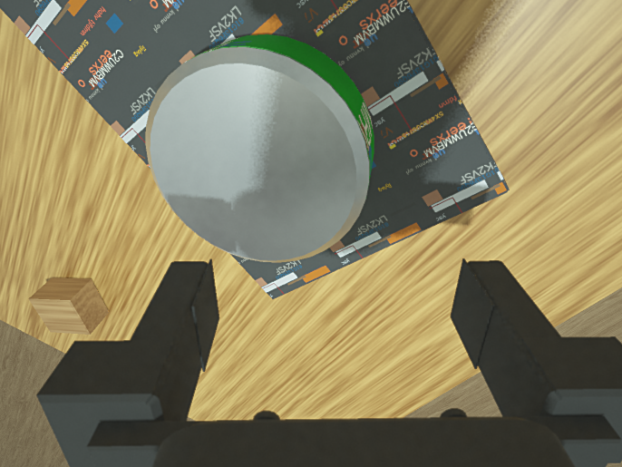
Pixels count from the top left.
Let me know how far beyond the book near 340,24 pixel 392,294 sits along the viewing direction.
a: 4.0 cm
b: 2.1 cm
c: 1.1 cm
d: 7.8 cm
d
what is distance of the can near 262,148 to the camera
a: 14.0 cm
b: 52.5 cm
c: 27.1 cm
a
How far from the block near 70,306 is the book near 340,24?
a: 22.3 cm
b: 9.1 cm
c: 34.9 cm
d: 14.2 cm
a
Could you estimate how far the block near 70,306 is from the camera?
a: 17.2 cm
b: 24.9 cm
b
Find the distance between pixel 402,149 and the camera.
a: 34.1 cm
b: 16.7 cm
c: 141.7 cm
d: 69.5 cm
b
